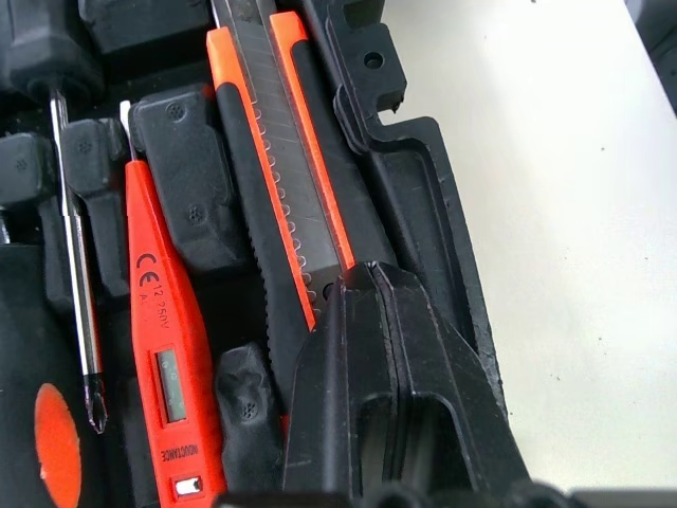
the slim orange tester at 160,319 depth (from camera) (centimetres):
9.9
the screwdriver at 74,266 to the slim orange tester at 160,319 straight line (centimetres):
3.1
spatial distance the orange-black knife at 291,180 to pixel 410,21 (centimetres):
7.2
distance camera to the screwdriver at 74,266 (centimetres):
10.8
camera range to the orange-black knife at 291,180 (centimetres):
10.2
